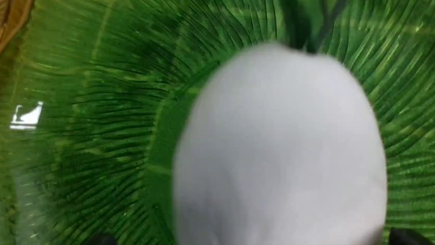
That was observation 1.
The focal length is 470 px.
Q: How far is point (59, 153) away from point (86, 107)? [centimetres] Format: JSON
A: {"result_cm": 2.6}
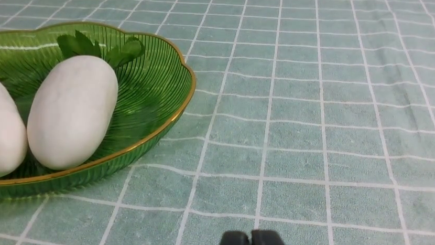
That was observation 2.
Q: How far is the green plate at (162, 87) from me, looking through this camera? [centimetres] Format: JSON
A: {"result_cm": 44.4}
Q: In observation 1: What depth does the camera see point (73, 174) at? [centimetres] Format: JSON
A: {"result_cm": 23.0}
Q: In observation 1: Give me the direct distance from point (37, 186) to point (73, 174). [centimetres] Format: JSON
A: {"result_cm": 1.7}
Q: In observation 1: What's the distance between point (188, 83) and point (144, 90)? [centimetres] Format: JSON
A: {"result_cm": 2.3}
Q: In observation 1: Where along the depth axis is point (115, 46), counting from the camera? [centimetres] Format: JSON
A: {"result_cm": 22.9}
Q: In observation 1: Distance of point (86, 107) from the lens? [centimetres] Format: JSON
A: {"result_cm": 23.2}
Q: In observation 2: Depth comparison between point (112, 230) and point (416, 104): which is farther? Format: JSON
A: {"result": "point (416, 104)"}
